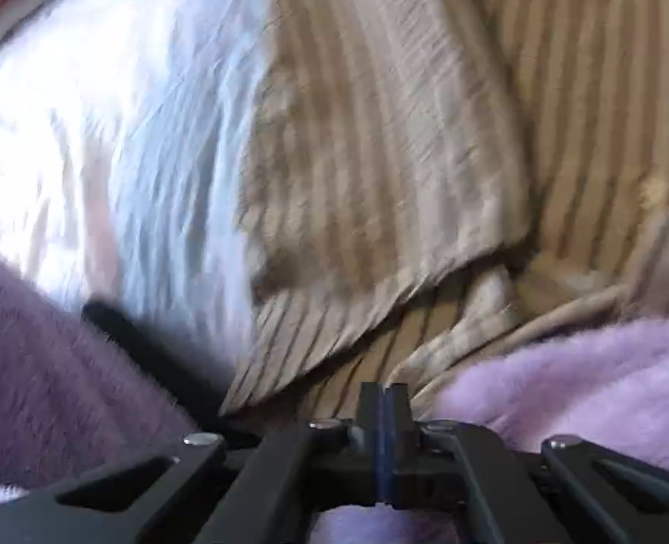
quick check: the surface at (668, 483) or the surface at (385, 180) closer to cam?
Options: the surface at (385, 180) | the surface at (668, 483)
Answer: the surface at (668, 483)
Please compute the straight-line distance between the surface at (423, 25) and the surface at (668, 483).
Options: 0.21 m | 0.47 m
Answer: 0.21 m
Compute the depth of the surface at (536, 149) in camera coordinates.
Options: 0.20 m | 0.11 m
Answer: 0.20 m
